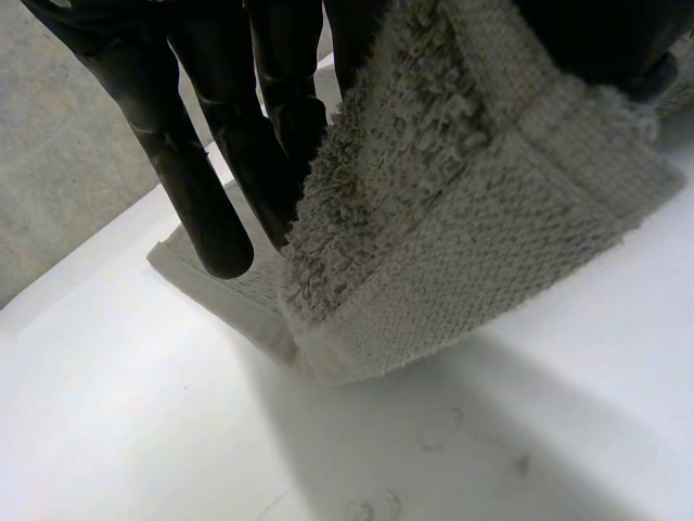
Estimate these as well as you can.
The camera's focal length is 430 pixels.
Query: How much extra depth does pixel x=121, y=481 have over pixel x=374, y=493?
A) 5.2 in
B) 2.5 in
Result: B)
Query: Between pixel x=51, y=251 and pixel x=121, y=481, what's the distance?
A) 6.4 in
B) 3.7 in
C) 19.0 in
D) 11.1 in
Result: C)
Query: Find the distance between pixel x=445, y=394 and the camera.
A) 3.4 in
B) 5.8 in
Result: B)
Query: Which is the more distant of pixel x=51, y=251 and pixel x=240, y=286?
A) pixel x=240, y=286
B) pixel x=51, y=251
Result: B)
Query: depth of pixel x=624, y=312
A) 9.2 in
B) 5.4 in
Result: B)
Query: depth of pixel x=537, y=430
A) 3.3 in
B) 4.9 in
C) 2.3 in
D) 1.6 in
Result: B)
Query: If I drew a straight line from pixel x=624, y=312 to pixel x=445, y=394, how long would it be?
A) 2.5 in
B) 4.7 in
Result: A)
